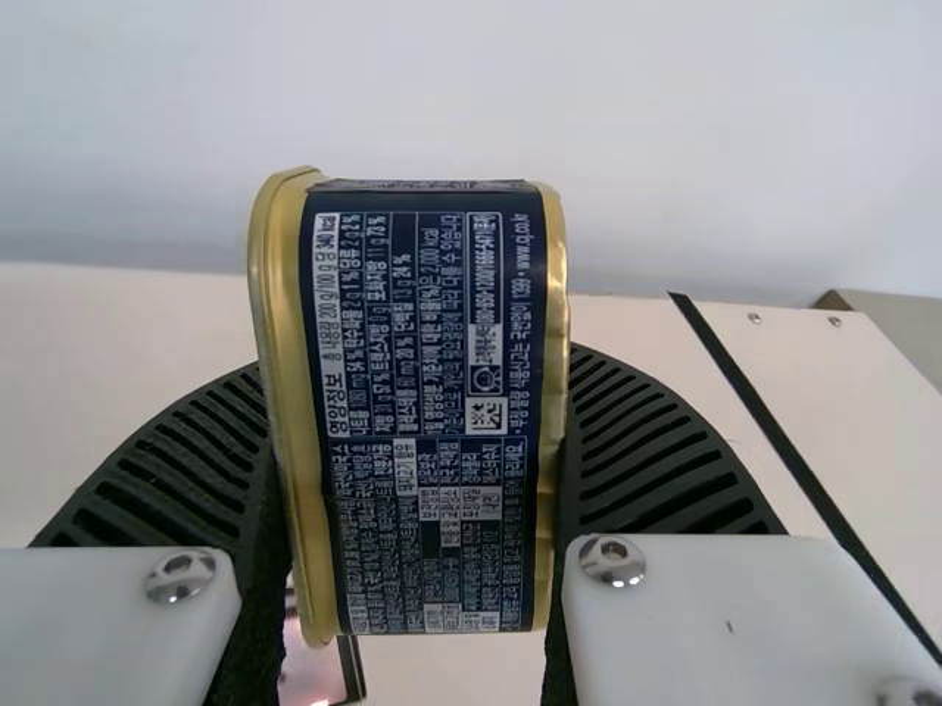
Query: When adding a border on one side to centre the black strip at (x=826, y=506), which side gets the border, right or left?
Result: right
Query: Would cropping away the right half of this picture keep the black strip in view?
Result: no
